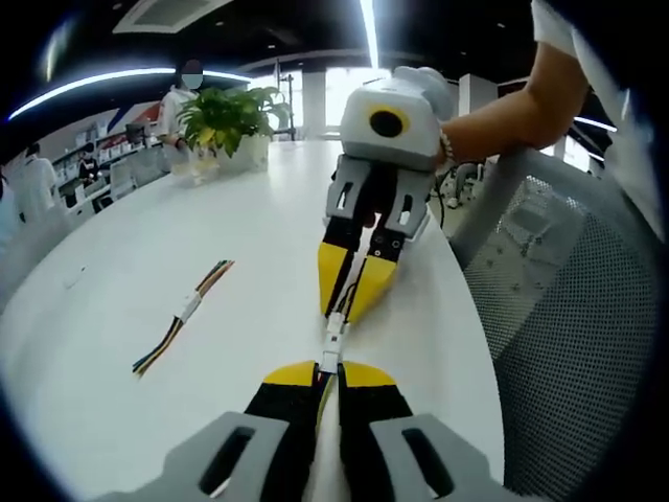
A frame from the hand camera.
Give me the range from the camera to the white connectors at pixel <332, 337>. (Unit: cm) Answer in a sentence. In camera coordinates, the white connectors at pixel <332, 337> have a depth of 13.6 cm.
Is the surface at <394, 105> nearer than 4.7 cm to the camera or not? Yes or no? no
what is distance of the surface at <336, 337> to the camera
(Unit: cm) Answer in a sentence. From the viewpoint of this photo, the surface at <336, 337> is 13.6 cm away.
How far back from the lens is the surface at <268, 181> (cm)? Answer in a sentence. Looking through the camera, the surface at <268, 181> is about 52.6 cm away.
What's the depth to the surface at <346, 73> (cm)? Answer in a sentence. The distance from the camera to the surface at <346, 73> comes out to 363.4 cm.
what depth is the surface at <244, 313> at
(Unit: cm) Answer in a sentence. The camera is separated from the surface at <244, 313> by 17.3 cm.
